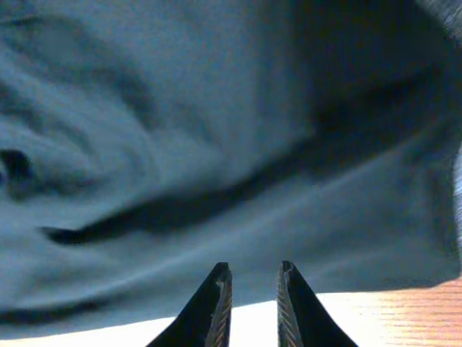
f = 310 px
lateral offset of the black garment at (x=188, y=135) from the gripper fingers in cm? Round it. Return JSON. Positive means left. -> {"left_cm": 4}
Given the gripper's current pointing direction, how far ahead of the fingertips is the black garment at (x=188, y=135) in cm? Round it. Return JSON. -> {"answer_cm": 9}
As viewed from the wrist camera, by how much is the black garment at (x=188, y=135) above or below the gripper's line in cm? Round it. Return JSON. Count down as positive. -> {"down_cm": -2}
